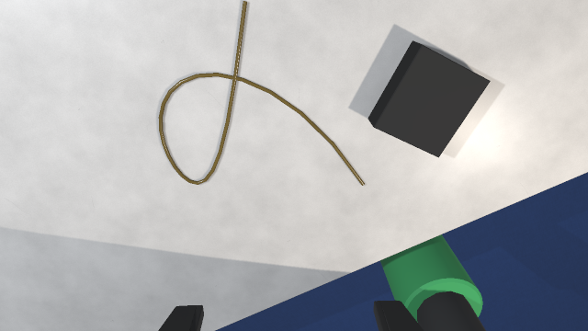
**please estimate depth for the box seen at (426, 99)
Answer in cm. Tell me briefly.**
Roughly 32.9 centimeters from the viewpoint.

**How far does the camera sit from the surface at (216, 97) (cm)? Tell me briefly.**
Depth: 34.7 centimeters.

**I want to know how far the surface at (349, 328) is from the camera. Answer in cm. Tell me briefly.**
That's 163.1 centimeters.

